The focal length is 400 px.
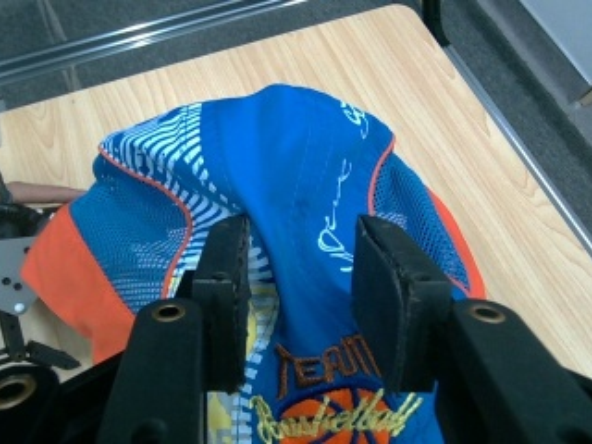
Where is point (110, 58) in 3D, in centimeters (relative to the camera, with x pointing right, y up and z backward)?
(-57.7, 50.8, -120.2)

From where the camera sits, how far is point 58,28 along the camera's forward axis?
1.173m

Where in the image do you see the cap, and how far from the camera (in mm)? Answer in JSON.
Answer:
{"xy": [293, 174], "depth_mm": 143}

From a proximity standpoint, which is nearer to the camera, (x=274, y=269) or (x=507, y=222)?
(x=274, y=269)

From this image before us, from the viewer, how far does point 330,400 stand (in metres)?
0.103

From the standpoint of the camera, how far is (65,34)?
117.0 cm

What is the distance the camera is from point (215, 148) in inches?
5.11

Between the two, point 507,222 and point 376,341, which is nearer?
point 376,341

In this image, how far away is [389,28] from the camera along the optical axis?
1.705 feet

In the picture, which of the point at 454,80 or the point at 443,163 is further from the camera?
the point at 454,80

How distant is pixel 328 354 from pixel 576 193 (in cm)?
140.3

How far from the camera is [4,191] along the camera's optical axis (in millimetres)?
249

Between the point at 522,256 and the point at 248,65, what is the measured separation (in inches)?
14.26

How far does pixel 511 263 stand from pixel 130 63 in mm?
1197

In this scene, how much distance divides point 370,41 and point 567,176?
1036 millimetres

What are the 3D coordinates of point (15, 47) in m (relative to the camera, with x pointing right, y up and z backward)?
(-0.832, 0.520, -1.127)

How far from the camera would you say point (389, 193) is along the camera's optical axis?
0.166 metres

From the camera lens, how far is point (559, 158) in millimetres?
1273
